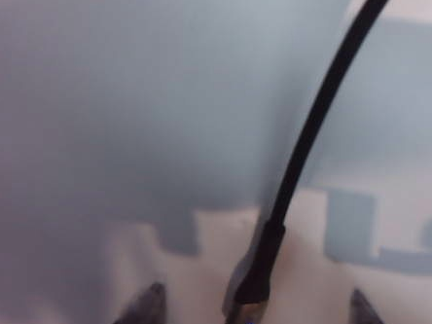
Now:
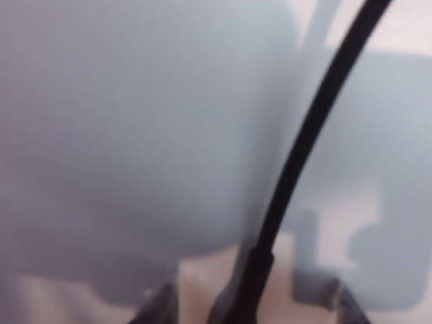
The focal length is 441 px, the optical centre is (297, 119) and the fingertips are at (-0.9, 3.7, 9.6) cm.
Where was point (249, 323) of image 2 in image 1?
[264, 286]
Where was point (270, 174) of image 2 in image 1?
[289, 149]
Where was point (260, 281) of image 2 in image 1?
[273, 248]
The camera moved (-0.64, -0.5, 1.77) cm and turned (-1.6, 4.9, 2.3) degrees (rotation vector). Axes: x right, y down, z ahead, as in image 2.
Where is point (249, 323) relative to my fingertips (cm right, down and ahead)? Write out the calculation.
Match in image 1: (264, 286)
Lens distortion: small
Without the rotation = (264, 286) rotated by (1.6, -4.9, -2.3) degrees = (233, 275)
Disparity in y = 275 - 323 = -48 px
Pixels from centre = 275 - 119 = 156 px
Depth = (focal length × move down - pixels from centre × move ahead) / disparity = (441 × (-0.5) - 156 × 1.77) / (-48) = (-220.5 - 276.12) / (-48) = -496.62 / (-48) = 10.3 cm
Right of the camera = (x - centre x) × depth / focal length = (249 - 297) × 10.3 / 441 = -1.1 cm
Down from the camera = (y - centre y) × depth / focal length = (323 - 119) × 10.3 / 441 = 4.8 cm
Offset = (right, down, depth) - fingertips = (-1.1, 4.8, 10.3) - (-0.9, 3.7, 9.6) = (-0.2, 1.1, 0.7) cm
Between the fingers? maybe
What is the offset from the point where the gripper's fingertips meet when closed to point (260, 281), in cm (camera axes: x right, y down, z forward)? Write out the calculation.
Match in image 1: (273, 248)
Lens distortion: small
Without the rotation = (273, 248) rotated by (1.6, -4.9, -2.3) degrees = (240, 237)
Disparity in y = 237 - 281 = -44 px
Pixels from centre = 237 - 119 = 118 px
Depth = (focal length × move down - pixels from centre × move ahead) / disparity = (441 × (-0.5) - 118 × 1.77) / (-44) = (-220.5 - 208.86) / (-44) = -429.36 / (-44) = 9.8 cm
Right of the camera = (x - centre x) × depth / focal length = (260 - 297) × 9.8 / 441 = -0.8 cm
Down from the camera = (y - centre y) × depth / focal length = (281 - 119) × 9.8 / 441 = 3.6 cm
Offset = (right, down, depth) - fingertips = (-0.8, 3.6, 9.8) - (-0.9, 3.7, 9.6) = (0.1, -0.1, 0.2) cm
Between the fingers? yes
